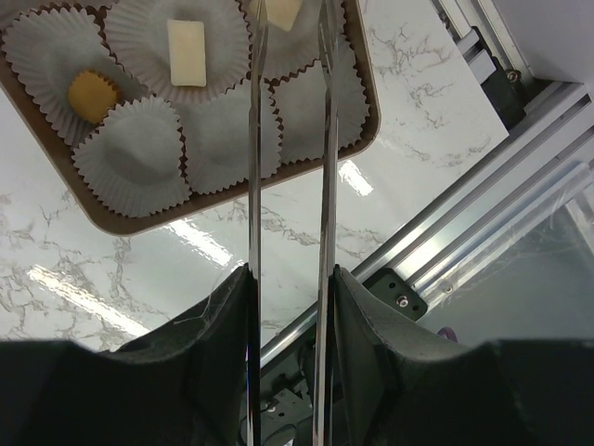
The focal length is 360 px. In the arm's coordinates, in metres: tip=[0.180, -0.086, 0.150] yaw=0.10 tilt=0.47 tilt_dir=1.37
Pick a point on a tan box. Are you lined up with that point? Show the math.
Tan box: pixel (118, 225)
Where the gripper would land: (265, 176)
Error right in the image ~ -0.096 m
Error up in the image ~ -0.012 m
Image right, in the arm's axes = (cos(yaw), sin(yaw)) = (cos(0.10), sin(0.10)) = (0.995, 0.100)
Image up, in the arm's axes = (-sin(yaw), cos(yaw)) = (-0.100, 0.995)
Move = error right * image right + error up * image up = -0.096 * (0.995, 0.100) + (-0.012) * (-0.100, 0.995) = (-0.094, -0.022) m
Goal = tip + move = (0.180, -0.086) + (-0.094, -0.022) = (0.086, -0.108) m
Length of the move = sqrt((-0.094)**2 + (-0.022)**2) = 0.097 m
Lined up (within 0.02 m)? 0.097 >= 0.02, so no
